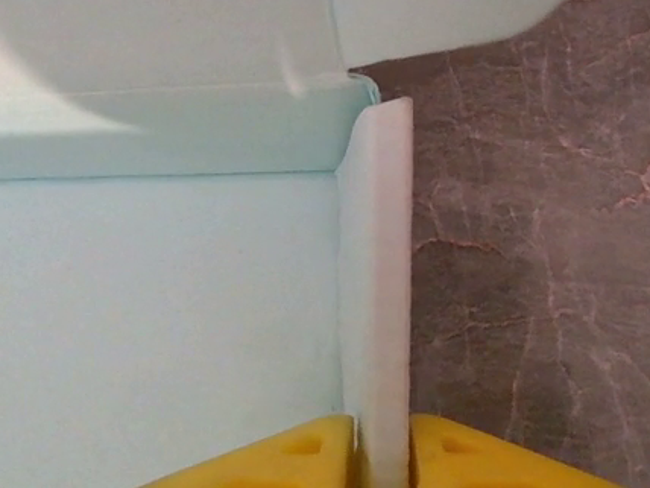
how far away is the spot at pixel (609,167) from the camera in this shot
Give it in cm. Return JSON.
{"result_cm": 11.5}

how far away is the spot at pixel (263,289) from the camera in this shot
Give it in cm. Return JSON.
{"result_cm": 12.3}

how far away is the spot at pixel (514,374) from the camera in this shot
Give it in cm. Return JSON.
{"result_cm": 11.8}

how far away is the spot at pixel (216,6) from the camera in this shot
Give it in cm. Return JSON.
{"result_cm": 13.0}

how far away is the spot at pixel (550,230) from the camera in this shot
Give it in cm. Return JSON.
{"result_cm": 11.7}

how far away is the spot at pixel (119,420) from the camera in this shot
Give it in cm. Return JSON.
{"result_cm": 12.7}

